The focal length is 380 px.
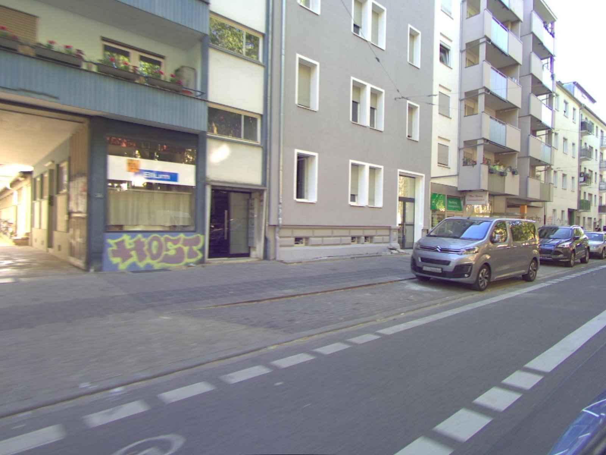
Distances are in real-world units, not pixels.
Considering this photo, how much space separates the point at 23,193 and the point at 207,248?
15618mm

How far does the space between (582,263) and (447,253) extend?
10579mm

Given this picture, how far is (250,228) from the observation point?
12909mm

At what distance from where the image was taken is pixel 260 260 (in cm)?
1244

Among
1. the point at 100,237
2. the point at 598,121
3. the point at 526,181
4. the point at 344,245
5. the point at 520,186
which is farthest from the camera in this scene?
the point at 598,121

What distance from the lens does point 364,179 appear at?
16.3 meters

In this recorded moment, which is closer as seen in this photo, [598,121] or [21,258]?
[21,258]

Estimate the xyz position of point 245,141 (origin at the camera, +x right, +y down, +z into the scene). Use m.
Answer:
(-1.89, -2.72, 12.29)

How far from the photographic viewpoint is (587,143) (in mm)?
43554

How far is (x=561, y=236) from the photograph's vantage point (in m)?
16.1

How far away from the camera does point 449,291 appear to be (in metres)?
9.22

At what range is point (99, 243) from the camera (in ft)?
30.7

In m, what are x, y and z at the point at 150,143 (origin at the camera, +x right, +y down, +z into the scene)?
(-4.56, -2.41, 11.07)

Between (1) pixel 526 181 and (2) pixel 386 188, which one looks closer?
(2) pixel 386 188

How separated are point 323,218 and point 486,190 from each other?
12.7 meters

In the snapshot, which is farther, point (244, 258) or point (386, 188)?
point (386, 188)

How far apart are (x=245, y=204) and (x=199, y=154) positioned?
2566mm

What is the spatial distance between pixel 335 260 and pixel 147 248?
6364mm

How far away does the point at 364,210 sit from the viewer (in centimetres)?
1620

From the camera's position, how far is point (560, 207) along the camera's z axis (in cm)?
3544

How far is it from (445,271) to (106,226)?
29.6 feet

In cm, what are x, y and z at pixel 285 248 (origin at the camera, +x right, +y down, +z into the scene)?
(-64, 71, 1333)

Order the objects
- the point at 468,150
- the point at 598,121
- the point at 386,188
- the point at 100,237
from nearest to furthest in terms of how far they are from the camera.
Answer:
1. the point at 100,237
2. the point at 386,188
3. the point at 468,150
4. the point at 598,121
